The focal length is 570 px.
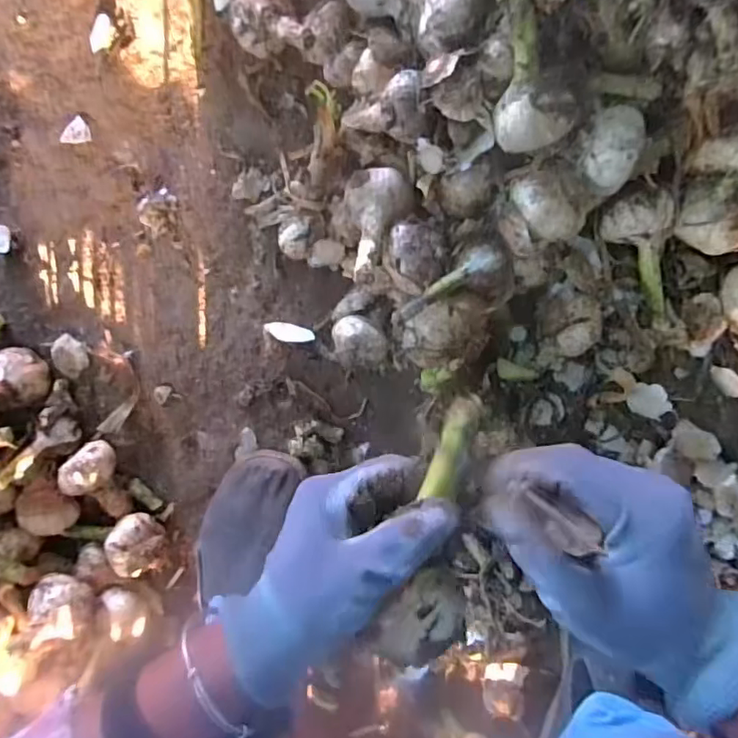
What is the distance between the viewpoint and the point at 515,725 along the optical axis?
533mm

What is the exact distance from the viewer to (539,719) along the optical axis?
530 millimetres

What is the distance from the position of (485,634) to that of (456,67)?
1.477ft

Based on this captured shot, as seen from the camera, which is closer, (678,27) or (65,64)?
(678,27)

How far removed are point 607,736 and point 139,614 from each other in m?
0.40

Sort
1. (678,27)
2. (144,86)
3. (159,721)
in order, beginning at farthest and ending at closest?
(144,86)
(678,27)
(159,721)

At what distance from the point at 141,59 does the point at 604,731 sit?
65.5 cm

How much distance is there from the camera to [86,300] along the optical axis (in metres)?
0.51

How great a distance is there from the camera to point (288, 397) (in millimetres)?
509

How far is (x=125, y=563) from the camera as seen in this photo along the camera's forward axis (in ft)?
1.62

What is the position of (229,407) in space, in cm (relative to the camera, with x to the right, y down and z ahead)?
(-13.0, 3.5, 51.1)

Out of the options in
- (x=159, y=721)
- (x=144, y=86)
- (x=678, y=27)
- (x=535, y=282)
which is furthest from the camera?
(x=144, y=86)

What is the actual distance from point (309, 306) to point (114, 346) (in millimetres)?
186

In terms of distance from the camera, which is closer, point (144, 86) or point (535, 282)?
point (535, 282)

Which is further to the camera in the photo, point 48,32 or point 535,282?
point 48,32

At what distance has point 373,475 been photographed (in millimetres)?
281

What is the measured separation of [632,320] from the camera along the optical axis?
1.505 feet

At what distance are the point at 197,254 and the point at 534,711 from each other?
1.688 feet

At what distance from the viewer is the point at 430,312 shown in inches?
16.35

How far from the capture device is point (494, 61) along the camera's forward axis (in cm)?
36.9

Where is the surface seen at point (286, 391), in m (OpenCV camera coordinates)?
(-0.077, 0.020, 0.509)

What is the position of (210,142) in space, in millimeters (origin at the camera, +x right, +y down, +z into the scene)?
(-143, -202, 492)

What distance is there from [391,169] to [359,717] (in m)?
0.50
